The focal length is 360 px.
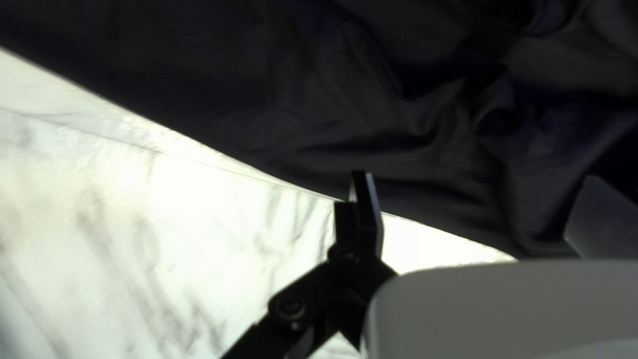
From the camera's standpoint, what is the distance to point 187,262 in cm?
27.8

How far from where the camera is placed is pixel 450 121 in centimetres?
19.8

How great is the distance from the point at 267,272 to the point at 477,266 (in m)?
0.219

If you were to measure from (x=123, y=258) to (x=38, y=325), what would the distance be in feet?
0.441

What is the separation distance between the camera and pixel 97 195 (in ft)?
0.830

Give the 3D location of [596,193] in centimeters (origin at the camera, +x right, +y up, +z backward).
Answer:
(10.2, -0.2, -13.3)

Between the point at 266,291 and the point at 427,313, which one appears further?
the point at 266,291

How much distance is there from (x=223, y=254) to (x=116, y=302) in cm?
11.7

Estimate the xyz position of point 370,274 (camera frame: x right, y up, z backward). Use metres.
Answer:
(0.013, -0.023, -0.095)

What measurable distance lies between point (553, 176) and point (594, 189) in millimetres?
70

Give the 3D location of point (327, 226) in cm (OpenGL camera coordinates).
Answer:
(0.4, -2.7, -25.2)

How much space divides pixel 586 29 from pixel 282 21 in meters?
0.145

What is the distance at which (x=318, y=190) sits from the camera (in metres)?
0.229

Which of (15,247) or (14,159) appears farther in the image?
(15,247)

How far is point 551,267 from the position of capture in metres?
0.077

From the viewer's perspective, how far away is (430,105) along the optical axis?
19.3cm

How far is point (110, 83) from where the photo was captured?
0.673 ft

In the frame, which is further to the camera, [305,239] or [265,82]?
[305,239]

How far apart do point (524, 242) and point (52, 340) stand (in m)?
0.412

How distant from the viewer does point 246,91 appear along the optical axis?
200 millimetres

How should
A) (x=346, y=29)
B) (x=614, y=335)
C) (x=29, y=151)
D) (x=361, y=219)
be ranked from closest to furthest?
(x=614, y=335) < (x=361, y=219) < (x=346, y=29) < (x=29, y=151)

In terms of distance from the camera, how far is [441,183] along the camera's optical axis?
0.728 feet

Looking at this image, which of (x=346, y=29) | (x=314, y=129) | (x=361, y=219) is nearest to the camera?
(x=361, y=219)
